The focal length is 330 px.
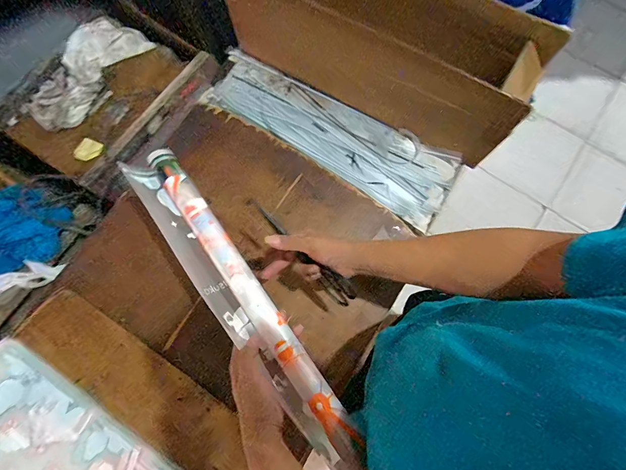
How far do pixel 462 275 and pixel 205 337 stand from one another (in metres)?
0.48

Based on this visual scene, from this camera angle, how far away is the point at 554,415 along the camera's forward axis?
343mm

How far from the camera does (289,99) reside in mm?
773

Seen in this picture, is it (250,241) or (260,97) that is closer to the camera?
(250,241)

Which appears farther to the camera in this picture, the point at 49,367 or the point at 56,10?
the point at 56,10

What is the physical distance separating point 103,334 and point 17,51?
887mm

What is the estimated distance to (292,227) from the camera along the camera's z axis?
68.2 cm

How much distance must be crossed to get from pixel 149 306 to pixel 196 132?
1.275ft

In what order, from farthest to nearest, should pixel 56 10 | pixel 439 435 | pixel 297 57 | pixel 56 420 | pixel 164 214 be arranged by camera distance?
pixel 56 10, pixel 297 57, pixel 56 420, pixel 164 214, pixel 439 435

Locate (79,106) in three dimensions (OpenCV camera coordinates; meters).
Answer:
(-0.658, -0.362, 0.937)

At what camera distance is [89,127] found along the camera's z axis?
942 millimetres

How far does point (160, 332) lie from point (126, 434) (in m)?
0.18

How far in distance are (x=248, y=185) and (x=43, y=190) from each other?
651 mm

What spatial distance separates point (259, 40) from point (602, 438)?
880 millimetres

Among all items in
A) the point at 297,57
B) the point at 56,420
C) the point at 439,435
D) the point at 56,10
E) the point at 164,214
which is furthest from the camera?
the point at 56,10

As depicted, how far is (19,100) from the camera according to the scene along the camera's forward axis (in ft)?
3.13

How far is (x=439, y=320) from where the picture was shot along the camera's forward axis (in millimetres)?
416

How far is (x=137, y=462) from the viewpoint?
587 millimetres

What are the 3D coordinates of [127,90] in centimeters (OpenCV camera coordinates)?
(-54.8, -42.8, 98.2)

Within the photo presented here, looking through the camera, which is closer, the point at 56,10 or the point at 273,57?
the point at 273,57

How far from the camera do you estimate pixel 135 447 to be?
23.42 inches

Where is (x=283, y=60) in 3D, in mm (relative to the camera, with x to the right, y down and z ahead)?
(-69, -407, 777)

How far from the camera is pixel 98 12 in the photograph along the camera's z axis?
1.02 m
